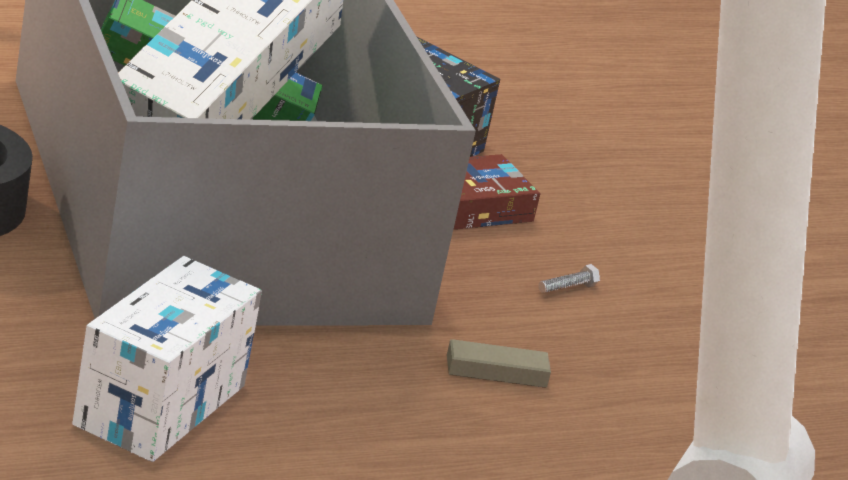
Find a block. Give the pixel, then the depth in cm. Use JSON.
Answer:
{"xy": [498, 363], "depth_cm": 183.4}

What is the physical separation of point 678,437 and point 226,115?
1.365 ft

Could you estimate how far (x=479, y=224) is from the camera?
2.039 m

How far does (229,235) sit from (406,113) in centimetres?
20.8

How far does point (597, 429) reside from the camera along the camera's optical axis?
1811 mm

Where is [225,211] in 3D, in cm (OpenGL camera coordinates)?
(-14.3, 2.1, -178.4)

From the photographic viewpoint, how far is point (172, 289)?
170.9cm

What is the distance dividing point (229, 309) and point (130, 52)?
0.388m

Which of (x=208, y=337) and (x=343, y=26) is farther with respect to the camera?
(x=343, y=26)

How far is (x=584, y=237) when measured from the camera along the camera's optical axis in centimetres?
206.0

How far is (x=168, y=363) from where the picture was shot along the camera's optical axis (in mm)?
1632

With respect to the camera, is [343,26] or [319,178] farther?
[343,26]

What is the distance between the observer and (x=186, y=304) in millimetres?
1696

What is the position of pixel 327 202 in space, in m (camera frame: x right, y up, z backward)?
(-0.070, 0.027, -1.806)

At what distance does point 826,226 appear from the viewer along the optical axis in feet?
7.091

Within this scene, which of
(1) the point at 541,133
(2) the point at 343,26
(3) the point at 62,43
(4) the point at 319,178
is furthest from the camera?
(1) the point at 541,133

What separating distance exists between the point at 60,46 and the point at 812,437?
65.4 cm

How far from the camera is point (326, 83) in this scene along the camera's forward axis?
2121 mm
